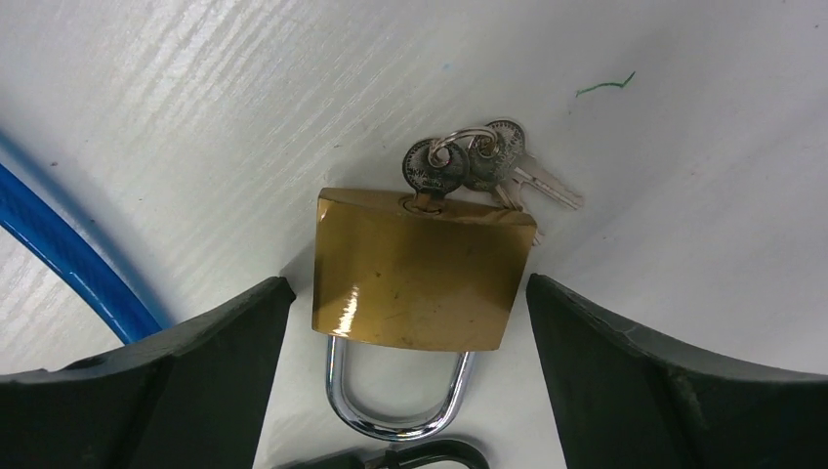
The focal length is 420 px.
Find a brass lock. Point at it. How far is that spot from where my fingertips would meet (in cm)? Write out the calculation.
Where the fingertips would meet: at (407, 283), depth ≈ 15.0 cm
Brass lock: at (418, 271), depth ≈ 13.3 cm
Forward = object depth − fingertip depth = 13.3 − 15.0 = -1.7 cm
Right of the fingertips ≈ 0.4 cm
Down from the fingertips ≈ -0.6 cm
Distance = √(forward² + right² + down²) = √((-1.7)² + 0.4² + (-0.6)²) = 1.8 cm
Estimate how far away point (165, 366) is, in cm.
7.5
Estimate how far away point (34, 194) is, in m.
0.13
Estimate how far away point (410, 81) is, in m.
0.12
